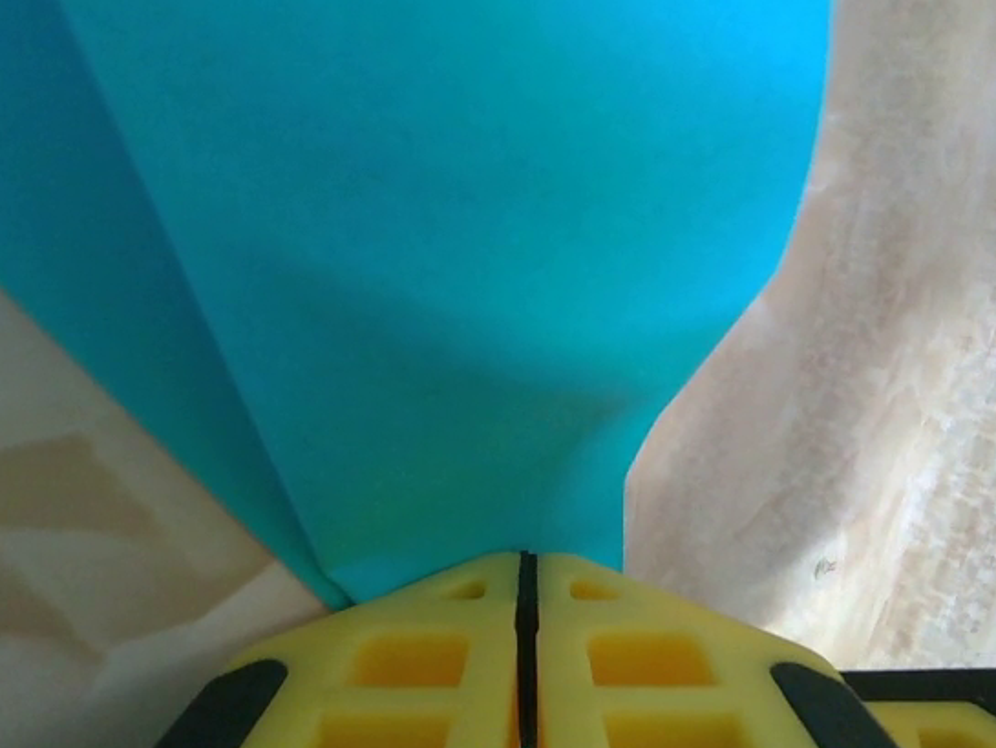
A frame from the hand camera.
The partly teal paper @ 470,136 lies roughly 6 cm from the fingertips.
